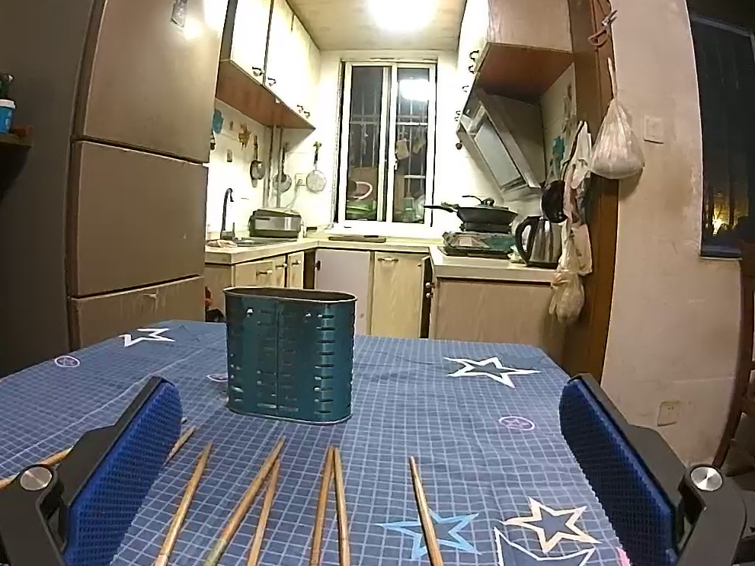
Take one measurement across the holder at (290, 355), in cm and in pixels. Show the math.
Real size ≈ 14.5 cm
Edge pixels: (225, 353), (353, 358)
Size in the image = sqrt((353 - 225)^2 + (358 - 353)^2) = 128 px
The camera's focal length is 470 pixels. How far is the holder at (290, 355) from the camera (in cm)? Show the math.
Distance from the camera = focal length * real size / size in the image = 470 * 14.5 / 128 = 53.2 cm
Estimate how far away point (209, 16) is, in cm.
129.3
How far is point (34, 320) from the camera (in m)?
0.922
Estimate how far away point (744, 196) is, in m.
1.381
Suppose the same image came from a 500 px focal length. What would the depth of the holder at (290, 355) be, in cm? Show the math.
Distance from the camera = focal length * real size / size in the image = 500 * 14.5 / 128 = 56.6 cm
